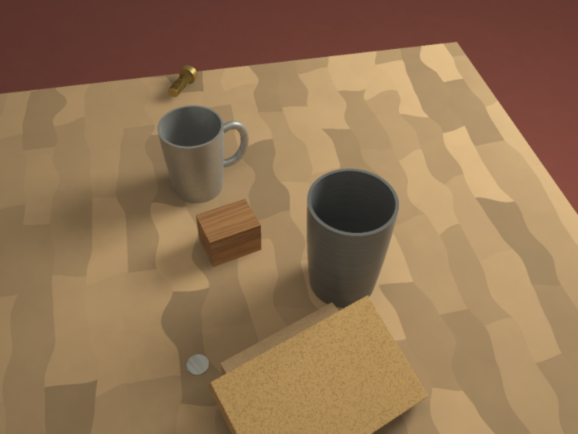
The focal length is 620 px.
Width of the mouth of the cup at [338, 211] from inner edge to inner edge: 8 cm
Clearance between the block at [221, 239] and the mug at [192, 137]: 5 cm
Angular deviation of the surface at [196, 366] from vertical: 90°
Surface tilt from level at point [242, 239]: 90°
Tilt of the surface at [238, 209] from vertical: 90°
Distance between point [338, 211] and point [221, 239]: 13 cm
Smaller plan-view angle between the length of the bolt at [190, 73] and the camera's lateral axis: 68°
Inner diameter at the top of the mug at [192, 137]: 7 cm
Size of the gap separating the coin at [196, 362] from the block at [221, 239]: 11 cm
